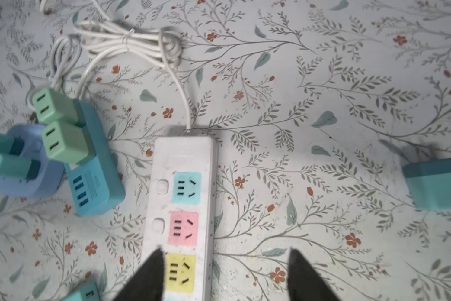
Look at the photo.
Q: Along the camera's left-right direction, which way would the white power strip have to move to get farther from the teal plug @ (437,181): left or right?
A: Left
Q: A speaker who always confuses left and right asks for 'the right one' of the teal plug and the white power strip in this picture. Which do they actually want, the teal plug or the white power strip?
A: The white power strip
